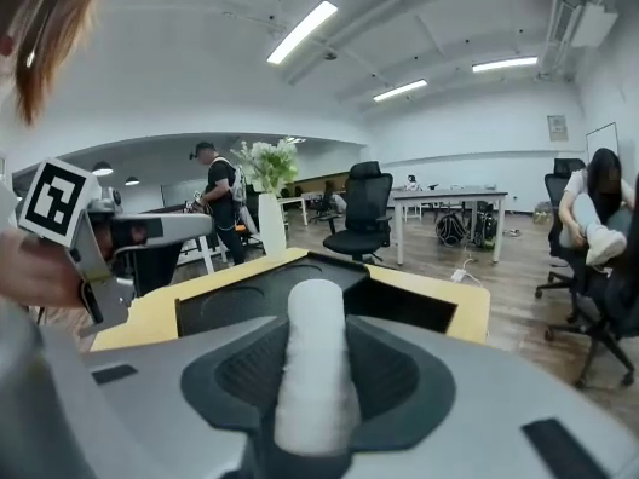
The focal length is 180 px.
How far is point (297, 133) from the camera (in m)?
3.705
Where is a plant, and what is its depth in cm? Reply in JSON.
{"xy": [270, 163], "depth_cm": 45.7}
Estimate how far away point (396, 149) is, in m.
4.649
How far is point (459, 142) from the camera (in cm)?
343.1
